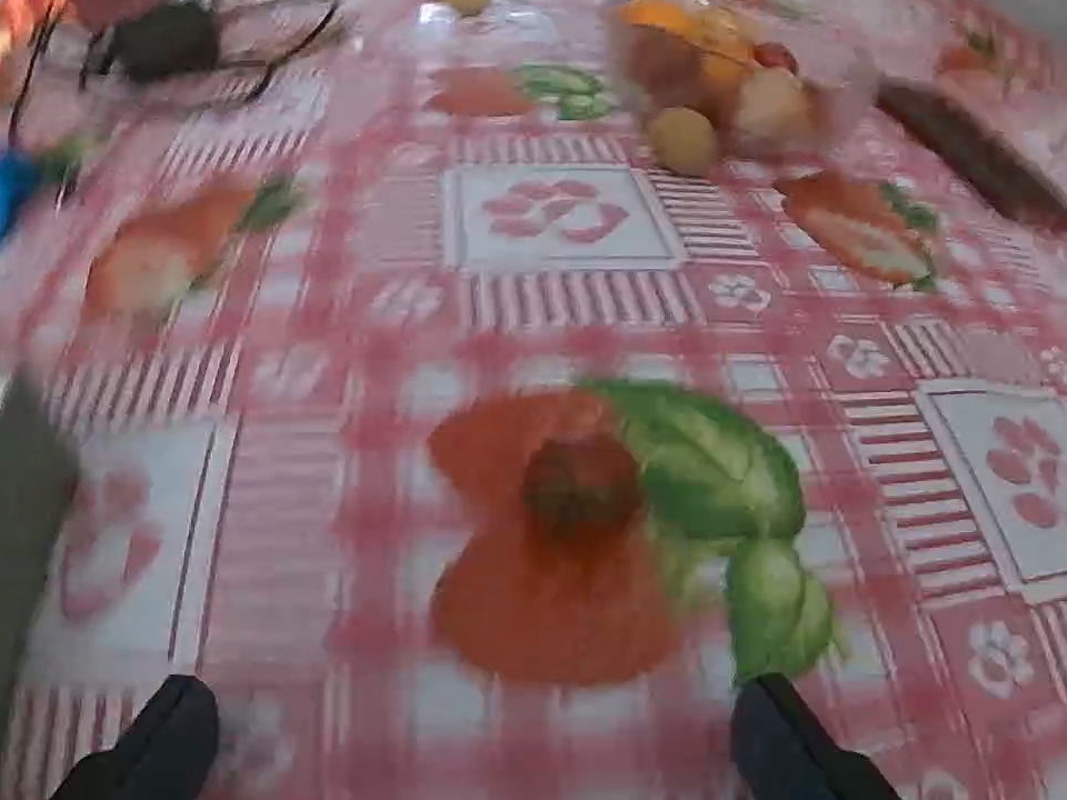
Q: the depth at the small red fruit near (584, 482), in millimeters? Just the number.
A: 133
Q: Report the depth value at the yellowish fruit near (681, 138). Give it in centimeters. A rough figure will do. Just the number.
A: 22
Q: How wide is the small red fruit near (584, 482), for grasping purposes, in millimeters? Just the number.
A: 24
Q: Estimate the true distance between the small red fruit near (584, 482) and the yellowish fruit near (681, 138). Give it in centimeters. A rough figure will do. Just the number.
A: 16
